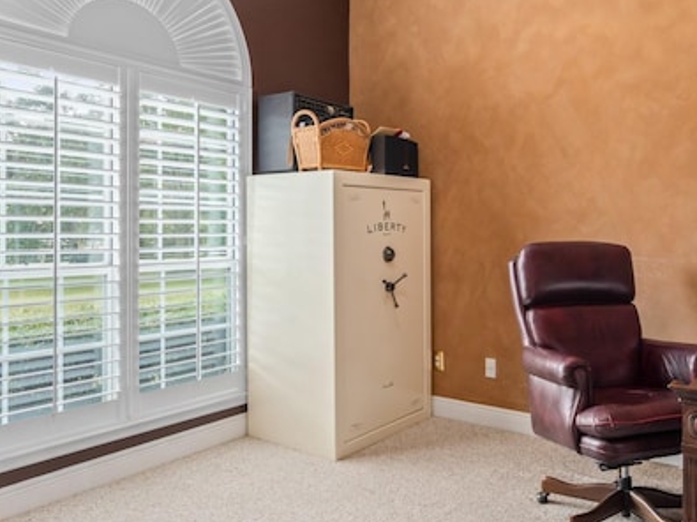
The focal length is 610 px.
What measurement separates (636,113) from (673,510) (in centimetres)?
188

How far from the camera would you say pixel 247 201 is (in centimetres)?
356

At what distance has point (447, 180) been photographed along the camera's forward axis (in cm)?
378

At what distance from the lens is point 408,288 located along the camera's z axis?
367 cm

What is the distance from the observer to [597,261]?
2.82m

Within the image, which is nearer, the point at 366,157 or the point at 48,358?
the point at 48,358

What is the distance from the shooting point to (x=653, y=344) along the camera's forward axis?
2703 mm

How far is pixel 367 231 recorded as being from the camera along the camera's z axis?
3390 mm

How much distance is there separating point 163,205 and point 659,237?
99.1 inches

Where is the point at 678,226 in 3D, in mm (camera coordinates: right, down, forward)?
(1656, -170, 2887)

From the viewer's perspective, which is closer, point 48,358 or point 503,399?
point 48,358

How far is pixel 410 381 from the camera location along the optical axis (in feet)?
12.2

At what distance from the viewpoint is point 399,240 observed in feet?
11.8

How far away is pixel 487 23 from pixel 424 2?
0.50m

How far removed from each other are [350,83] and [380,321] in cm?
173

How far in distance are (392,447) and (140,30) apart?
251 centimetres

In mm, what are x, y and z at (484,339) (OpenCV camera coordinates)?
(830, 475, 3660)

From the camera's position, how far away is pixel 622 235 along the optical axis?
10.1ft

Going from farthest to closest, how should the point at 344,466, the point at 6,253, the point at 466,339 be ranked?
the point at 466,339, the point at 344,466, the point at 6,253

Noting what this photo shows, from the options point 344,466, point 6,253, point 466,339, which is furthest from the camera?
point 466,339

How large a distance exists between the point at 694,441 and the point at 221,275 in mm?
2488

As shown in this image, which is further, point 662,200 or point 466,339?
point 466,339

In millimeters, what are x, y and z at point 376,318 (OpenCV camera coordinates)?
(169, 320, 3464)
